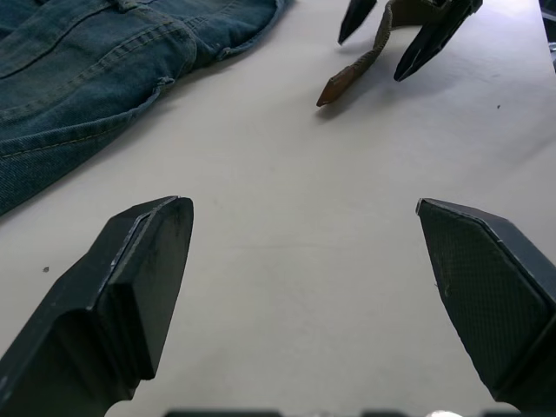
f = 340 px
Operator: Along the viewing direction, how far away is the surface at (87, 13) in m? Round it.
Robot: 0.28 m
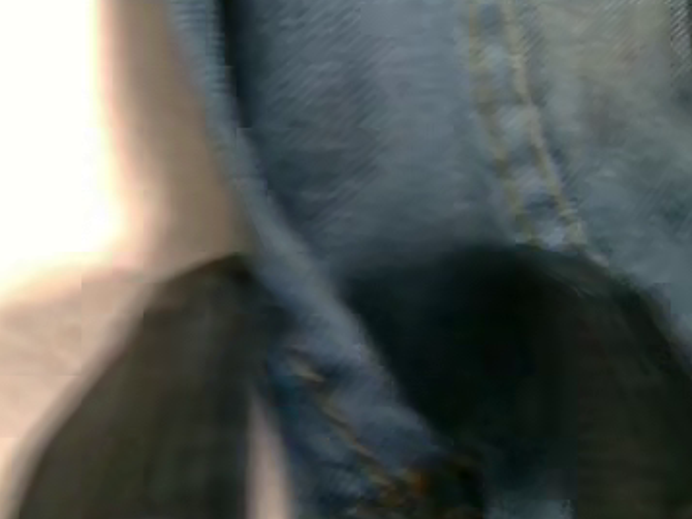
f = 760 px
Operator: Along the viewing direction, how far away is the surface at (28, 136) in m? Round it.
Robot: 0.08 m
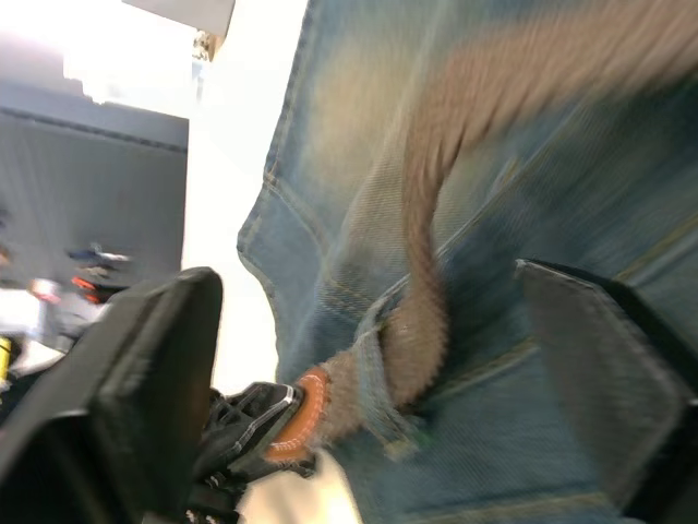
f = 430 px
Operator: Along the viewing direction, how far away is the surface at (349, 273) in m? Round it.
Robot: 0.21 m
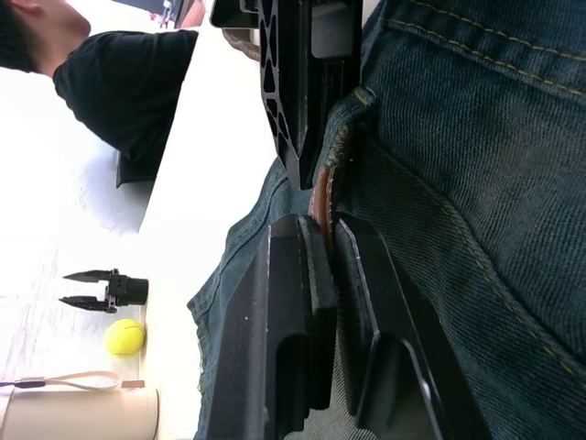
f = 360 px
Operator: Along the viewing direction, how far away is the surface at (441, 177) in m? Round it.
Robot: 0.12 m
